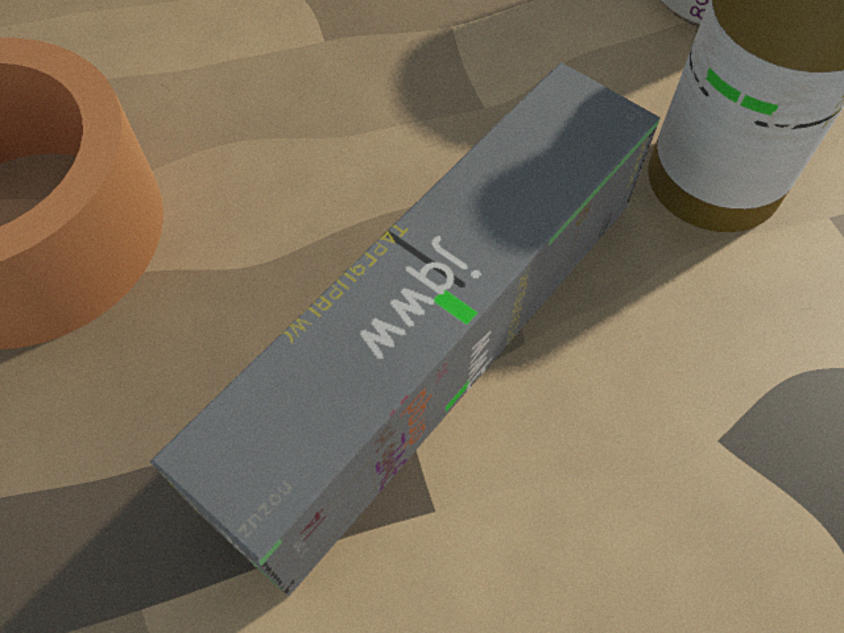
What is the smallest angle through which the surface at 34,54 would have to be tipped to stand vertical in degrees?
90°.
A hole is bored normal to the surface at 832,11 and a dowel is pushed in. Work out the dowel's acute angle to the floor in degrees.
26°.
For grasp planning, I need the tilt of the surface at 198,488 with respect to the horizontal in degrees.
0°.
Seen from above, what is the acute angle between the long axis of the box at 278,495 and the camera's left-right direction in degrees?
50°.
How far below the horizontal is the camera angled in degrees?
61°.
